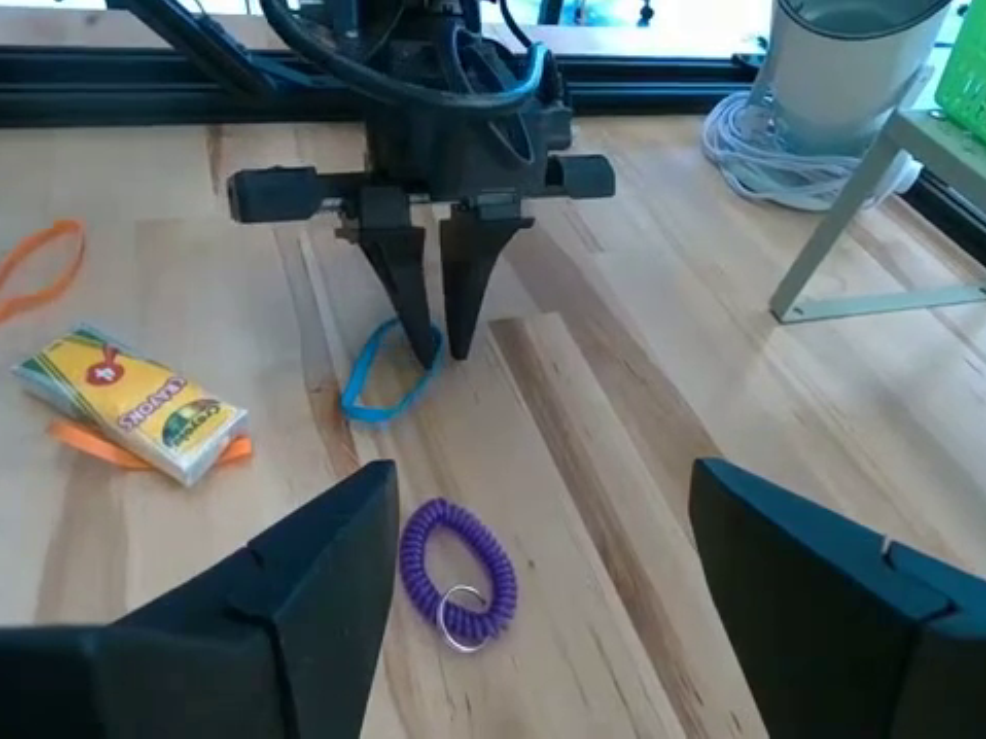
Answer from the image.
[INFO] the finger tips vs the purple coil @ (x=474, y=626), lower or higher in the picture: higher
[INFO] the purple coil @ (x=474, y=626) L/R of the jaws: left
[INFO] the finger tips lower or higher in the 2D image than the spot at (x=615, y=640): higher
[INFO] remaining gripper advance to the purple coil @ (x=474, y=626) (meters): 0.11
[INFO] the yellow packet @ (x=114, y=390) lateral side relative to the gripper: left
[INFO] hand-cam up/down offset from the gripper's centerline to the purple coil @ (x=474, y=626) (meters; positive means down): 0.13
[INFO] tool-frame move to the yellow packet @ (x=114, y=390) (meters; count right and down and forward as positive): -0.17, 0.05, 0.16
